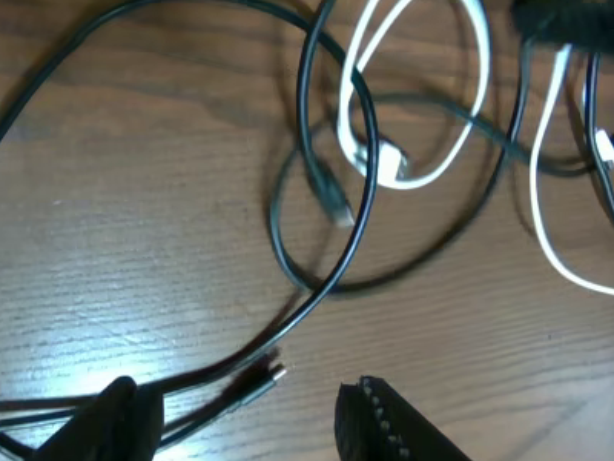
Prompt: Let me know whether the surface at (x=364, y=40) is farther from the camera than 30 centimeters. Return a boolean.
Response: False

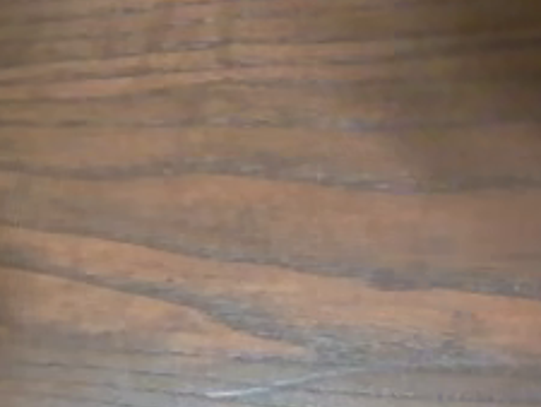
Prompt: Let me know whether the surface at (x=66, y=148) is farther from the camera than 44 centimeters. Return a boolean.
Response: False

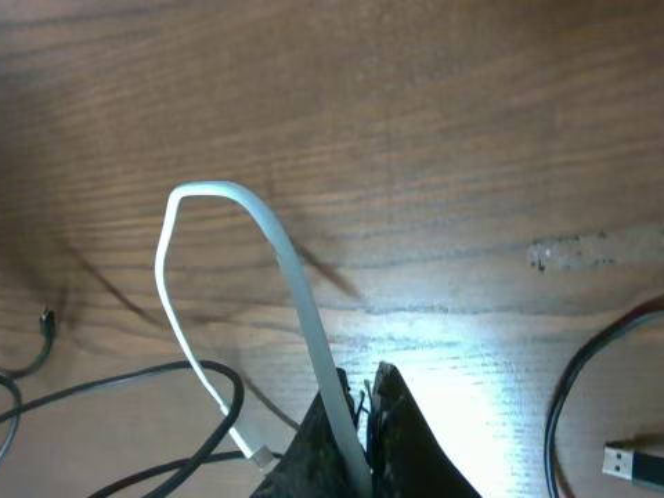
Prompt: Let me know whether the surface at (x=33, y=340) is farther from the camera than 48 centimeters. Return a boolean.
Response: False

